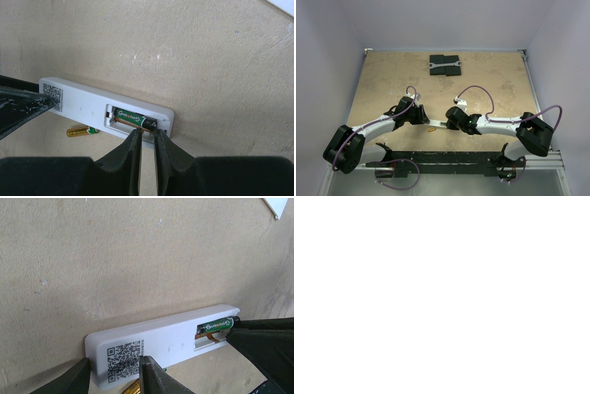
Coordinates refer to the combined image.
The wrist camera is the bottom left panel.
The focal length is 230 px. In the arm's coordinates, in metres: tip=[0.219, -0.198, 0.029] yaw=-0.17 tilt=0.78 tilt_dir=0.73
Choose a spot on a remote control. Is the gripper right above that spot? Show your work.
Remote control: at (166, 337)
Spot straight below the gripper: (118, 359)
Gap right in the image ≈ 0.041 m
Gap up in the image ≈ 0.009 m
Image right, in the arm's axes = (cos(yaw), sin(yaw)) = (cos(-0.17), sin(-0.17)) = (0.986, -0.169)
Image up, in the arm's axes = (-sin(yaw), cos(yaw)) = (0.169, 0.986)
Move = gap right × image right + gap up × image up = 0.041 × (0.986, -0.169) + 0.009 × (0.169, 0.986) = (0.042, 0.002) m
Target = tip + move = (0.219, -0.198) + (0.042, 0.002) = (0.261, -0.196) m
Length of the move = √(0.042² + 0.002²) = 0.042 m
Lined up (within 0.02 m)? 0.042 ≥ 0.02, so no
